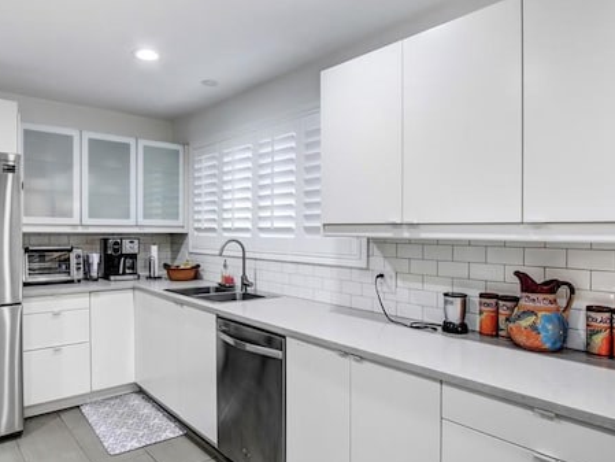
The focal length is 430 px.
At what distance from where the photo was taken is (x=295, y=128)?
9.67 ft

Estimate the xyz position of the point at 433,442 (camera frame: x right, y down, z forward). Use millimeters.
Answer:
(421, 714, 1488)

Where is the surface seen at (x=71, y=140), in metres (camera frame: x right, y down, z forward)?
(-1.96, -0.75, 3.45)

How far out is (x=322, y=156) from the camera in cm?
229

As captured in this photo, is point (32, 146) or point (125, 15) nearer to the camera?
point (125, 15)

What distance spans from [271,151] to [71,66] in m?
1.47

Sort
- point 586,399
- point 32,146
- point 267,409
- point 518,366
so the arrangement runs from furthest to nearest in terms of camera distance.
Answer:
point 32,146
point 267,409
point 518,366
point 586,399

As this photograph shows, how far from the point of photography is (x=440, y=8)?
7.29 feet

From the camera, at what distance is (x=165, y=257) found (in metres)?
4.35

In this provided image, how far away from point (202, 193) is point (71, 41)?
1737mm

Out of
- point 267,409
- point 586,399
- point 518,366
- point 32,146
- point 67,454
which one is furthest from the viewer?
point 32,146

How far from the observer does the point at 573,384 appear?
53.8 inches

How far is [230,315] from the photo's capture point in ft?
7.74

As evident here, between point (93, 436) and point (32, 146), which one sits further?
point (32, 146)

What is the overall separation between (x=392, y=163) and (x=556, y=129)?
2.15 ft

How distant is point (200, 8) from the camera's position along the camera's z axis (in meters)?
2.15

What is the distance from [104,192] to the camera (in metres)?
3.63

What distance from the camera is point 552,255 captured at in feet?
6.11

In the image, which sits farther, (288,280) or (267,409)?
(288,280)

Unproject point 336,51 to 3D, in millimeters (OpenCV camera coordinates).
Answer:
(169, -1103, 2692)

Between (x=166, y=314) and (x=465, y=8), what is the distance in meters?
2.56

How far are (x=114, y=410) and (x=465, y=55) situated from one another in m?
3.20

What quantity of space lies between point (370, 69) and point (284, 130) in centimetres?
107
